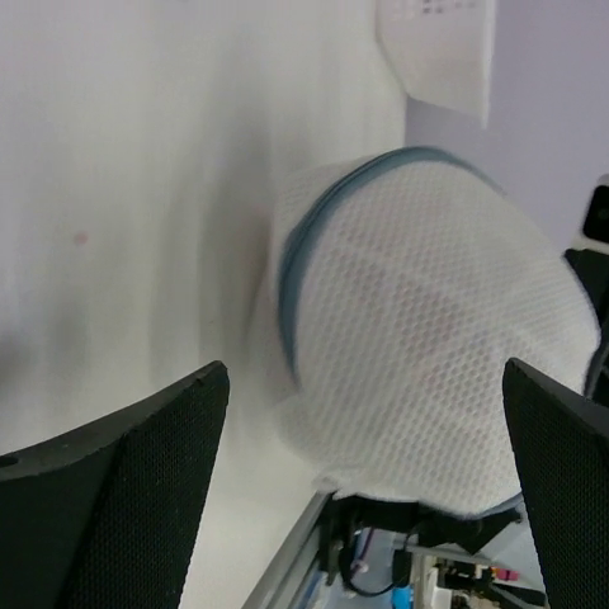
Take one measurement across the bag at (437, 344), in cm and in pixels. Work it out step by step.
Physical size ~ 15.1 cm
Endpoints: (422, 147), (450, 512)
Size in pixels = sqrt((450 - 422)**2 + (512 - 147)**2) = 366 px
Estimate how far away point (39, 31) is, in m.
0.126
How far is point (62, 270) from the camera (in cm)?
13.9
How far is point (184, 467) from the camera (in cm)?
11.4
